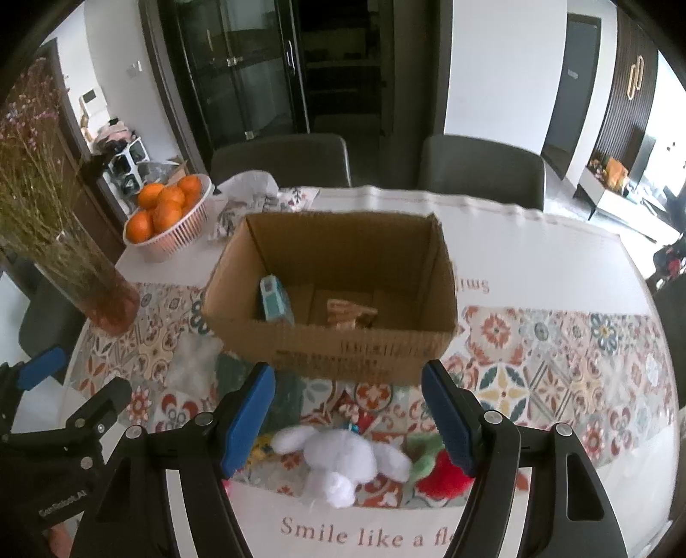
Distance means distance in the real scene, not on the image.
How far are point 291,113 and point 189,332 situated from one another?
1322mm

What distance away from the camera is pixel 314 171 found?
555 mm

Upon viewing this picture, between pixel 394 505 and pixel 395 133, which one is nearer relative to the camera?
pixel 394 505

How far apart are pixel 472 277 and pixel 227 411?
422mm

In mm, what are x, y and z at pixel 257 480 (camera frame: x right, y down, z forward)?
(-112, 230, 256)

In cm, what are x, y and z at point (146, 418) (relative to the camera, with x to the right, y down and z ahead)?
(-31.6, 19.3, 29.5)

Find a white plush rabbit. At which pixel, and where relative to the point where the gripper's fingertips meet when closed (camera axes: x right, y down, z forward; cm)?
(343, 457), offset (-0.4, 12.3, 9.7)

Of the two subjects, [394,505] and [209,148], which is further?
[209,148]

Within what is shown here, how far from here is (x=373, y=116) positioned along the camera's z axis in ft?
8.285

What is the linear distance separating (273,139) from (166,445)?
2.092 feet

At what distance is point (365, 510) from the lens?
0.233m

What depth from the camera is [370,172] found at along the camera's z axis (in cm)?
177.3

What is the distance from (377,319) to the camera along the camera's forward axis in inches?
14.38

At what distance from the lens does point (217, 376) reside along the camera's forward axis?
31.0cm

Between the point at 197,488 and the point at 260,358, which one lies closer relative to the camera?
the point at 197,488

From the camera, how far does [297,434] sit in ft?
0.839

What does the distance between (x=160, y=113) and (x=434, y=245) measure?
1773mm

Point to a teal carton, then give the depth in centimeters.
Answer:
(275,300), 32.5 centimeters

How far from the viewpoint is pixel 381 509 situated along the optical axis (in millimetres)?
232

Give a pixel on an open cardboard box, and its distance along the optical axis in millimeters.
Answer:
(343,352), 235 millimeters

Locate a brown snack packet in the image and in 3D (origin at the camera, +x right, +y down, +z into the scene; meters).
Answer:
[350, 311], at (0.004, 0.020, 0.347)
